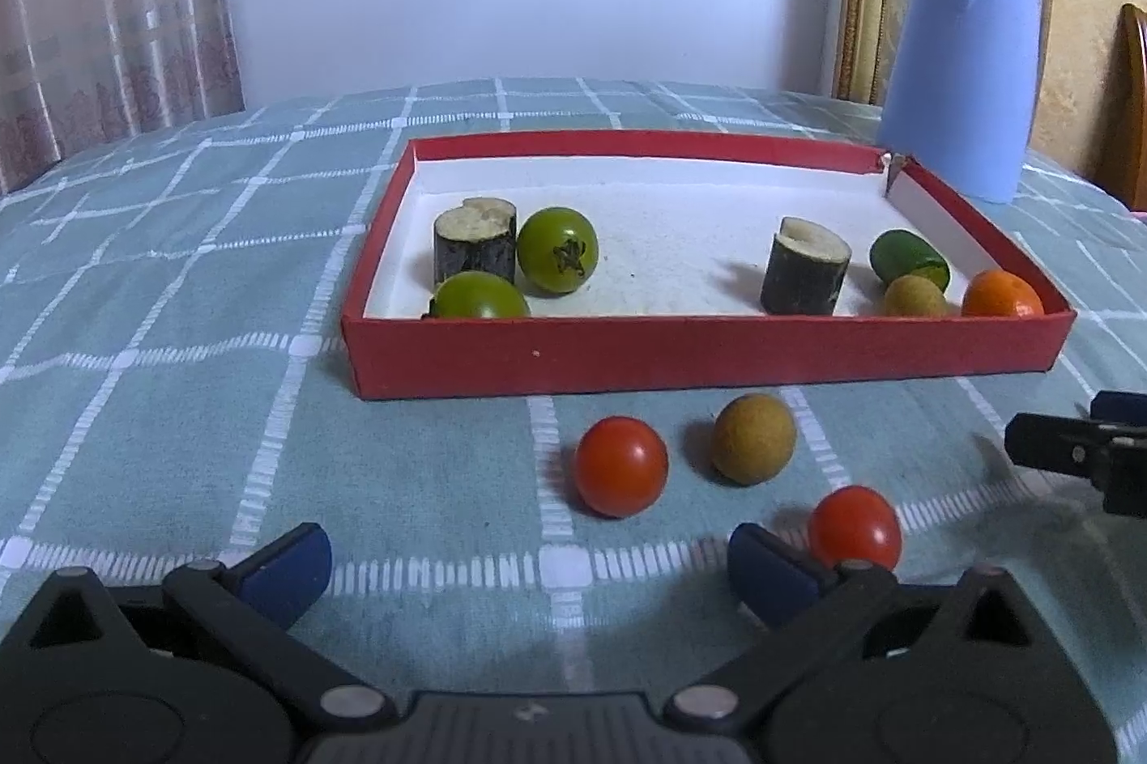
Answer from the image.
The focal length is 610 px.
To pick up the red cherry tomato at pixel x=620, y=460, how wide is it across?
The breadth of the red cherry tomato at pixel x=620, y=460 is about 25 mm.

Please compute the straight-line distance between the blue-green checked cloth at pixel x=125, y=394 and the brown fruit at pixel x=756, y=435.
From the blue-green checked cloth at pixel x=125, y=394 to the brown fruit at pixel x=756, y=435 it is 231 mm.

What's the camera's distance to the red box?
In this image, the depth of the red box is roughly 190 mm.

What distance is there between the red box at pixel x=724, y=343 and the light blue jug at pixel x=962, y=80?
The Euclidean distance from the red box at pixel x=724, y=343 to the light blue jug at pixel x=962, y=80 measures 411 mm.

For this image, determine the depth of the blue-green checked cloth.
The distance between the lens and the blue-green checked cloth is 205 mm.

